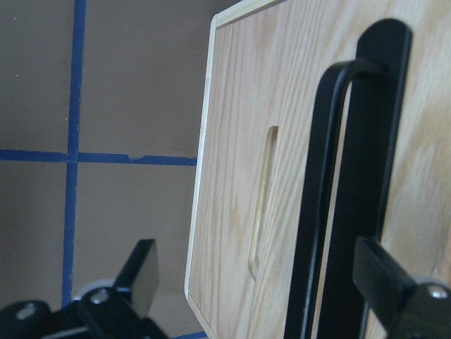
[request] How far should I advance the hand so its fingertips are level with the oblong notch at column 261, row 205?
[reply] ~102 mm
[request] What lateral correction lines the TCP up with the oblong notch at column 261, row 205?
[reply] 10 mm right
